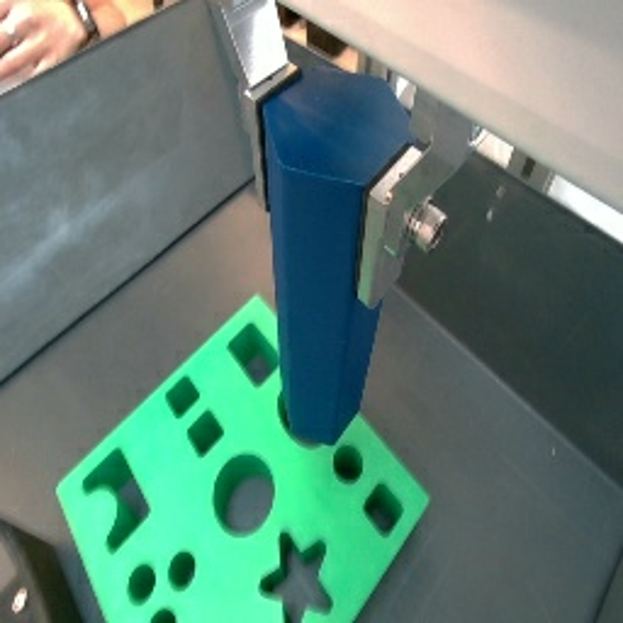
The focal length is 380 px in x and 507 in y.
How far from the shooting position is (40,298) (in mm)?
454

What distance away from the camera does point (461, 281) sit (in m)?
0.398

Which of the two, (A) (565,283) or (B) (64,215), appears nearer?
(A) (565,283)

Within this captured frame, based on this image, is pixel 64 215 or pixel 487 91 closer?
pixel 487 91

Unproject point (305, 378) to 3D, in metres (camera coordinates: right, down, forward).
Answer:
(0.000, 0.024, 0.178)

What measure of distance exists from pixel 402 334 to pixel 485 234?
13.1 centimetres

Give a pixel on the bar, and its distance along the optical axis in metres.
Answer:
(324, 283), 0.140 metres

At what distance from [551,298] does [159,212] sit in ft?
1.520

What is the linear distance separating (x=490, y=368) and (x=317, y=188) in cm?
37.0

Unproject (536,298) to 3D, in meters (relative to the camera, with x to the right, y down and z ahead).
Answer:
(0.211, -0.009, 0.342)

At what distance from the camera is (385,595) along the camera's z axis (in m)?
0.329

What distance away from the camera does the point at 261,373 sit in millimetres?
427

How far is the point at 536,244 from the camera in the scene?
0.321m

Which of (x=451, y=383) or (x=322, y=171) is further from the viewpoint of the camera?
(x=451, y=383)

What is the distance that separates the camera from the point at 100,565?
30.3 centimetres

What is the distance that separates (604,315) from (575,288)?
0.026 m

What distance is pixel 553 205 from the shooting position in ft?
0.977

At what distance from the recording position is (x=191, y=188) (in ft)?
1.757
